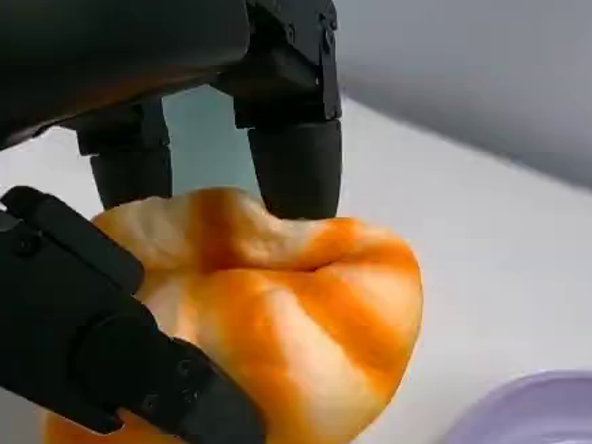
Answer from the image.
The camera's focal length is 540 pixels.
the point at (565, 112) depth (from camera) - 395 millimetres
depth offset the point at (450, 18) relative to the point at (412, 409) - 172 millimetres
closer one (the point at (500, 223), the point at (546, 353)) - the point at (546, 353)
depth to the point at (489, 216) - 329 millimetres
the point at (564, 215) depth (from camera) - 351 millimetres
